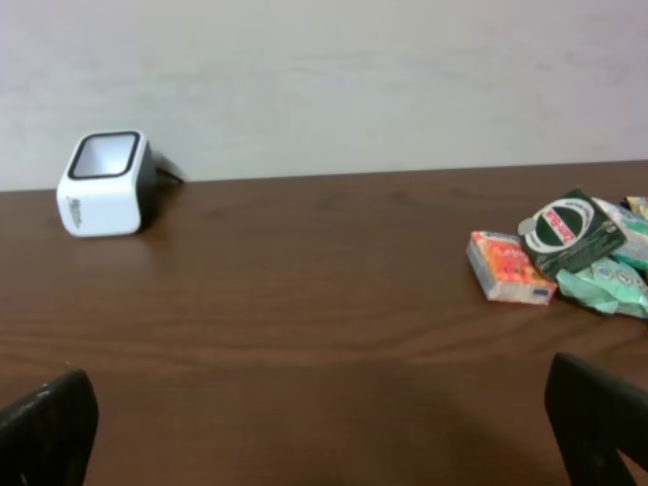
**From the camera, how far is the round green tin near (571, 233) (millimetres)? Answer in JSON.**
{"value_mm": 352}

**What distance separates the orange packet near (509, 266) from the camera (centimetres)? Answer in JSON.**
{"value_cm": 36.8}

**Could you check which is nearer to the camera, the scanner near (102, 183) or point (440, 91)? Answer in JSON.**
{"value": "scanner near (102, 183)"}

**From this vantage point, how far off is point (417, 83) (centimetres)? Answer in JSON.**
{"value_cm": 54.0}

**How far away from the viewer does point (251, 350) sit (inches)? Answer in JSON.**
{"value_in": 13.2}

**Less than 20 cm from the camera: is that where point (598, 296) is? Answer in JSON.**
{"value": false}

